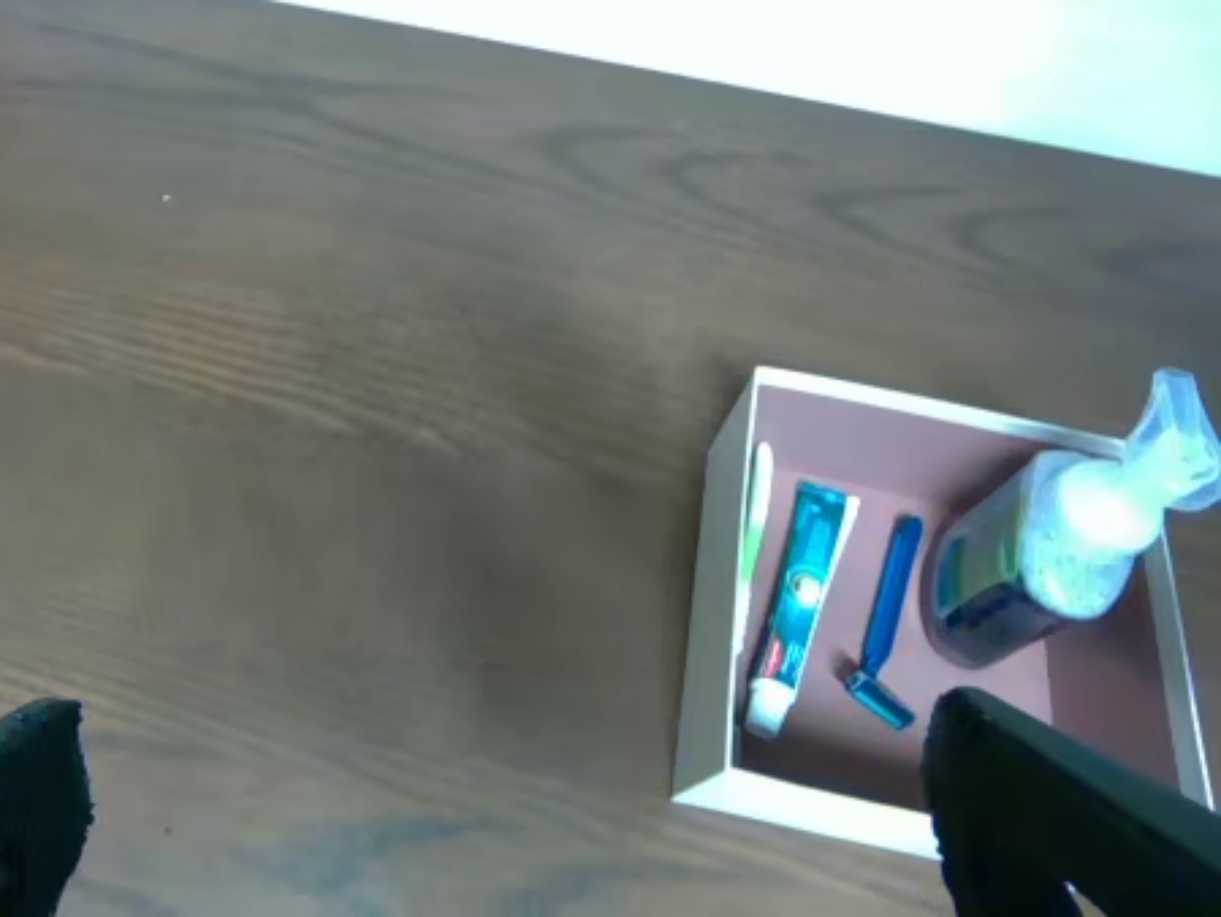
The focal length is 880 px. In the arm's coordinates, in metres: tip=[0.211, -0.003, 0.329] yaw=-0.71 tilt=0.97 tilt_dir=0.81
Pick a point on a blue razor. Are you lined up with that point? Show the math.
Blue razor: pixel (866, 687)
Going straight down, the gripper lands at: (424, 881)
Offset right in the picture ≈ 0.214 m
Offset up in the picture ≈ 0.087 m
Picture right, in the arm's axes = (cos(yaw), sin(yaw)) = (cos(-0.71), sin(-0.71)) = (0.758, -0.652)
Picture up, in the arm's axes = (-sin(yaw), cos(yaw)) = (0.652, 0.758)
Move = offset right × picture right + offset up × picture up = 0.214 × (0.758, -0.652) + 0.087 × (0.652, 0.758) = (0.219, -0.074) m
Target = tip + move = (0.211, -0.003) + (0.219, -0.074) = (0.430, -0.077) m
Distance to move = √(0.219² + (-0.074)²) = 0.231 m
Lined up (within 0.02 m)? 0.231 ≥ 0.02, so no
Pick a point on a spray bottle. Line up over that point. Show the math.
Spray bottle: pixel (1040, 552)
Going straight down, the gripper lands at: (424, 881)
Offset right in the picture ≈ 0.252 m
Offset up in the picture ≈ 0.122 m
Picture right, in the arm's axes = (cos(yaw), sin(yaw)) = (cos(-0.71), sin(-0.71)) = (0.758, -0.652)
Picture up, in the arm's axes = (-sin(yaw), cos(yaw)) = (0.652, 0.758)
Move = offset right × picture right + offset up × picture up = 0.252 × (0.758, -0.652) + 0.122 × (0.652, 0.758) = (0.271, -0.072) m
Target = tip + move = (0.211, -0.003) + (0.271, -0.072) = (0.482, -0.075) m
Distance to move = √(0.271² + (-0.072)²) = 0.280 m
Already lined up (within 0.02 m)? 0.280 ≥ 0.02, so no
